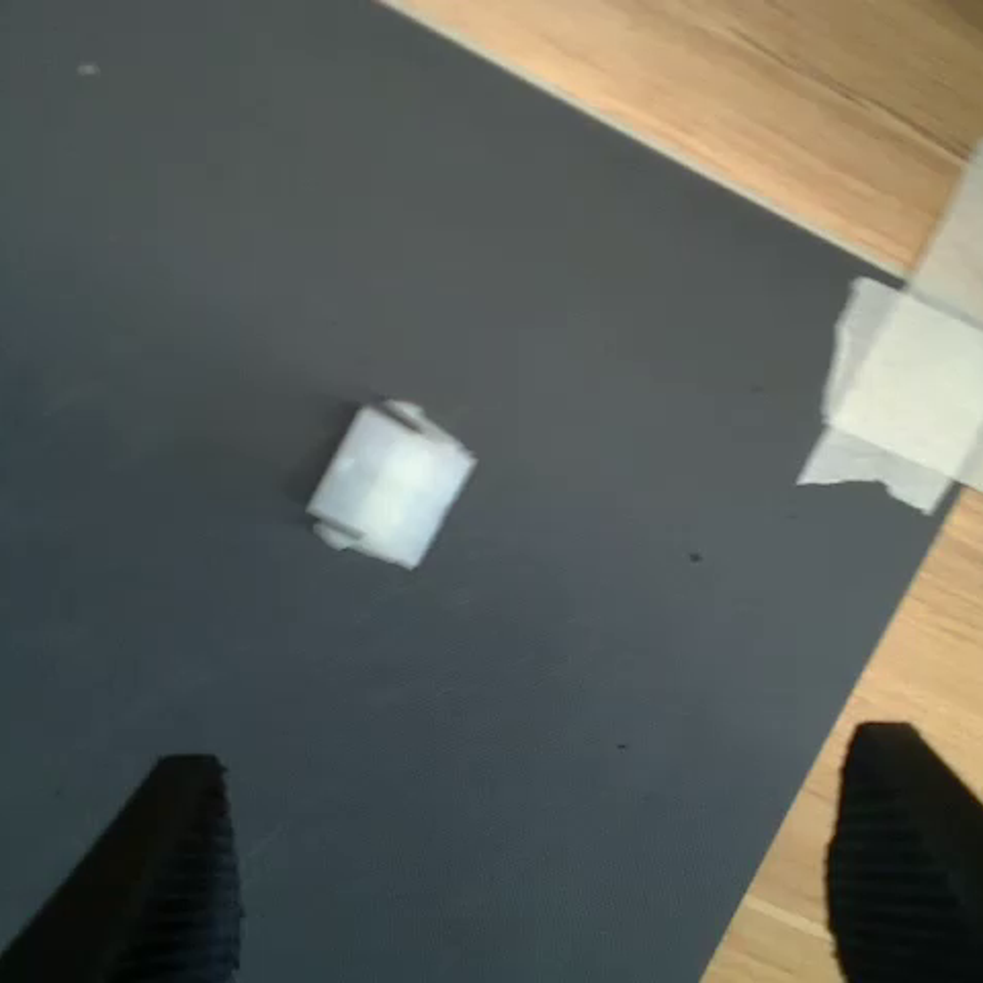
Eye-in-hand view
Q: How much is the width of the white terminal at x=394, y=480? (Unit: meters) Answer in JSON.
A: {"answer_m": 0.026}
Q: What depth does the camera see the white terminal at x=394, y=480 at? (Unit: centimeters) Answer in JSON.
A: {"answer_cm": 25.2}
